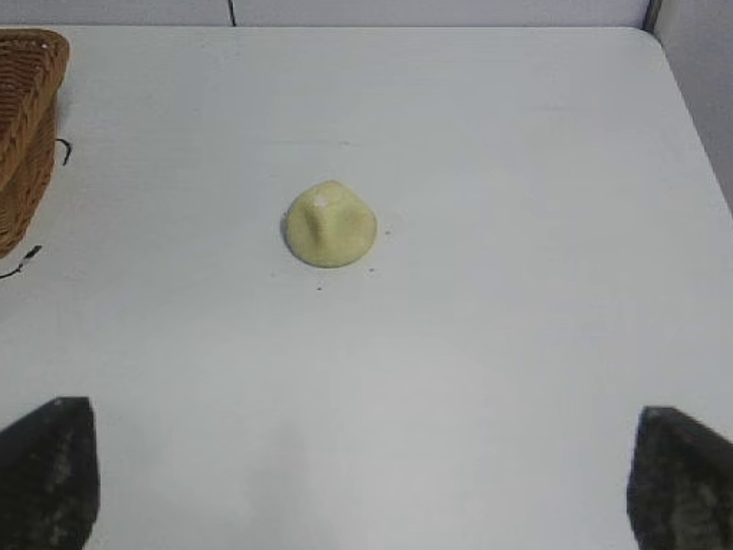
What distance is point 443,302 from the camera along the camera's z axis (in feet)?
1.473

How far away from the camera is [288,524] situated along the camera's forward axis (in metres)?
0.356

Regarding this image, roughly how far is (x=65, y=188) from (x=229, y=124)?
13.2 centimetres

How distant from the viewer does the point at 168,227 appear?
19.70 inches

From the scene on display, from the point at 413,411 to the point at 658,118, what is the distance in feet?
1.094

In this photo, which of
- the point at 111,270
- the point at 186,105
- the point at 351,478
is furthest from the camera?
the point at 186,105

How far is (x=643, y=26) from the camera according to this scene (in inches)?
26.40

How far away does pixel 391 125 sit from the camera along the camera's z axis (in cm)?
57.6

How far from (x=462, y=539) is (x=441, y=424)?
62 millimetres

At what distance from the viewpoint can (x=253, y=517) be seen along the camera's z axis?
1.175ft

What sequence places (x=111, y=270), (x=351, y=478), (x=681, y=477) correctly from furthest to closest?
1. (x=111, y=270)
2. (x=351, y=478)
3. (x=681, y=477)

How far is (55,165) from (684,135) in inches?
18.58

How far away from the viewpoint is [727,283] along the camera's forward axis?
456 millimetres

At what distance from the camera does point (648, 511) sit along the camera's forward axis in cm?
11.7

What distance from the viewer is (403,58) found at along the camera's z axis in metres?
0.644

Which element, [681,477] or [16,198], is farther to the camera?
[16,198]

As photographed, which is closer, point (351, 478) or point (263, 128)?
point (351, 478)

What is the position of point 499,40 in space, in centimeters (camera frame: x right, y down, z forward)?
(11.9, -21.0, 66.0)

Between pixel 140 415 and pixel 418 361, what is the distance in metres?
0.155

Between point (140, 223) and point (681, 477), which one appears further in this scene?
point (140, 223)

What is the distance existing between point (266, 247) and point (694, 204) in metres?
0.293

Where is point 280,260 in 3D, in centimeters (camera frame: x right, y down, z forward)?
(-5.5, -0.9, 47.7)

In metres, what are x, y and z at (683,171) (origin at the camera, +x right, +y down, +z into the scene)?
(0.227, -0.074, 0.531)
